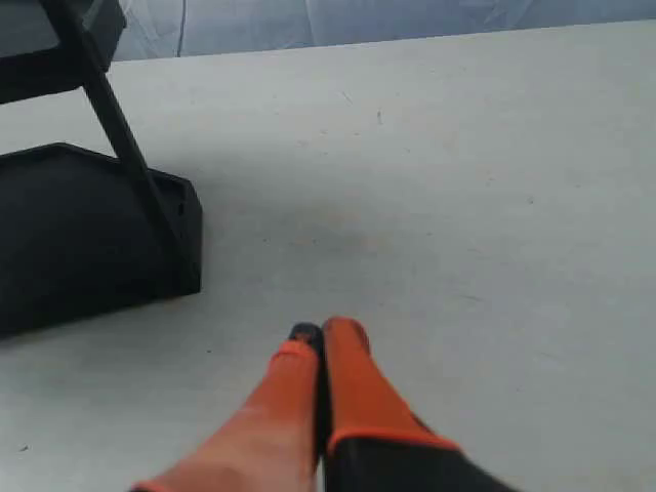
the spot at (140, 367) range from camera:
0.317 meters.
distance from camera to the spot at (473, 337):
0.299 meters.
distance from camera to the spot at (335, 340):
0.102 meters.
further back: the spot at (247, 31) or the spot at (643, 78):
The spot at (247, 31).
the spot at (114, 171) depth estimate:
0.456 meters.
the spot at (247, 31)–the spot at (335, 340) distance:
0.764 meters.
